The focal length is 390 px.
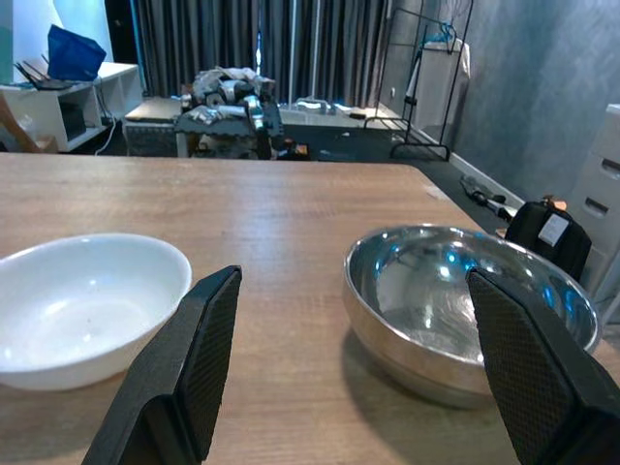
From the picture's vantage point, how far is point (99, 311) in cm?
31.5

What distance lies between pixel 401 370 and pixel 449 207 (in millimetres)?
408

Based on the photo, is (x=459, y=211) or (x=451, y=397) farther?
(x=459, y=211)

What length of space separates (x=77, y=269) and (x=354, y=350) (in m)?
0.240

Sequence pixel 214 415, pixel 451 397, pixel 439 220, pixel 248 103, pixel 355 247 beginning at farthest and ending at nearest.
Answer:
pixel 248 103
pixel 439 220
pixel 355 247
pixel 451 397
pixel 214 415

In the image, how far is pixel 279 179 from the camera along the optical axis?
629 mm

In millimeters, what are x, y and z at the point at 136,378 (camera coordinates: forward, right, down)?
(66, -30, 25)

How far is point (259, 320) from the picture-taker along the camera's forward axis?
1.087 feet

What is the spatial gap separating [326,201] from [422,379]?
372mm

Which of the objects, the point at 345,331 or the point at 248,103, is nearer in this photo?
the point at 345,331

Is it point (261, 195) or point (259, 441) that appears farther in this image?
point (261, 195)

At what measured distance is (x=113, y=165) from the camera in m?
0.634

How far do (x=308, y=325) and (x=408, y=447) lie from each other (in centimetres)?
12.1

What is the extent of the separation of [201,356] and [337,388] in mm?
222

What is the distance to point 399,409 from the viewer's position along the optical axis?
0.263 meters

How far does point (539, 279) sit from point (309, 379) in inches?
7.57

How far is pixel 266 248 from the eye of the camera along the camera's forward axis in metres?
0.437

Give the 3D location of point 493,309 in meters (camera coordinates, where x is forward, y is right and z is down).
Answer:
(0.093, 0.043, 0.019)

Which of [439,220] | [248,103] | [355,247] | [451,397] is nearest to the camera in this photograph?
[451,397]

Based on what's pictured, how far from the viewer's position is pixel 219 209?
0.516 meters

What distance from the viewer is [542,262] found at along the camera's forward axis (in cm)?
30.8

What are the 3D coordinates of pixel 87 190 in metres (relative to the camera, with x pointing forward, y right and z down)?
(0.541, -0.314, -0.052)

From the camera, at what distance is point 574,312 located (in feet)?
0.867
